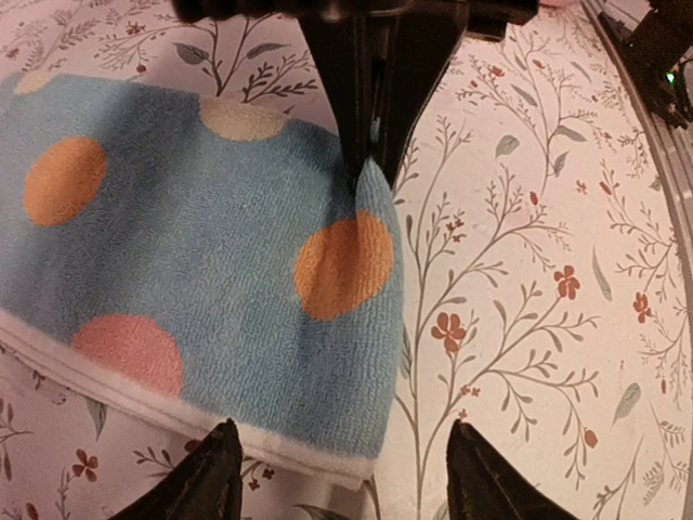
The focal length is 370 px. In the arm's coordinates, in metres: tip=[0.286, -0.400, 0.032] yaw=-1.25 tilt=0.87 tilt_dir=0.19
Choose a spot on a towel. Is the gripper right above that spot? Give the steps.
Towel: at (198, 276)
Spot straight below the gripper: (342, 440)
Gap right in the picture ≈ -0.049 m
Gap up in the picture ≈ 0.053 m
Picture right, in the arm's axes = (cos(yaw), sin(yaw)) = (cos(-1.25), sin(-1.25)) = (0.315, -0.949)
Picture up, in the arm's axes = (-sin(yaw), cos(yaw)) = (0.949, 0.315)
Move = gap right * picture right + gap up * picture up = -0.049 * (0.315, -0.949) + 0.053 * (0.949, 0.315) = (0.035, 0.063) m
Goal = tip + move = (0.286, -0.400) + (0.035, 0.063) = (0.321, -0.337) m
Distance to move = sqrt(0.035^2 + 0.063^2) = 0.072 m
Lined up (within 0.02 m)? 0.072 >= 0.02, so no
